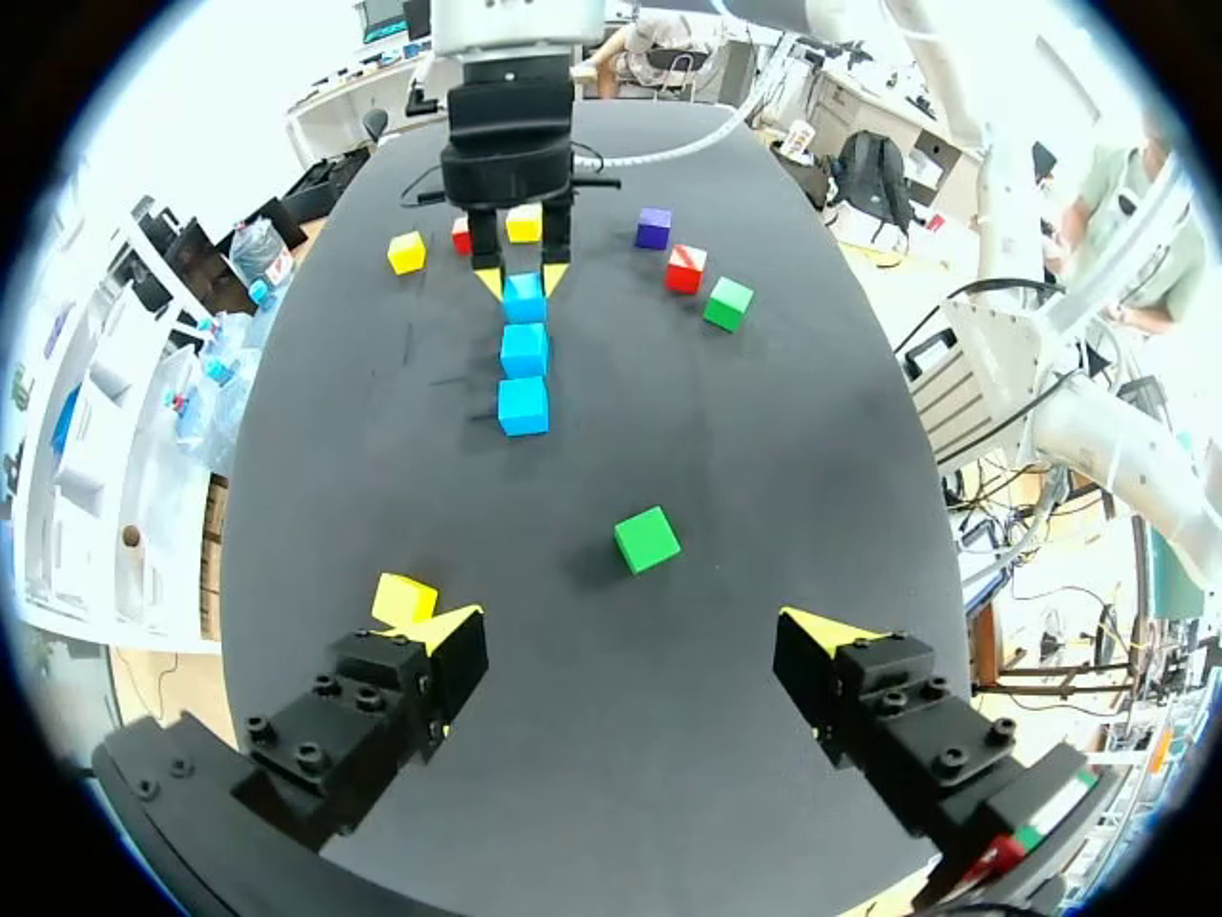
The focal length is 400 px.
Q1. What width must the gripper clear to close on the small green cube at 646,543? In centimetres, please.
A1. 3.1 centimetres

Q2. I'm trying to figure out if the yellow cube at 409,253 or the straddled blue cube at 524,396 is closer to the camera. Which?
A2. the straddled blue cube

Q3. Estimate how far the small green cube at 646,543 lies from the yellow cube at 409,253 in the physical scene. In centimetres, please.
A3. 35.6 centimetres

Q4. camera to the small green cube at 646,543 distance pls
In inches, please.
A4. 9.1 inches

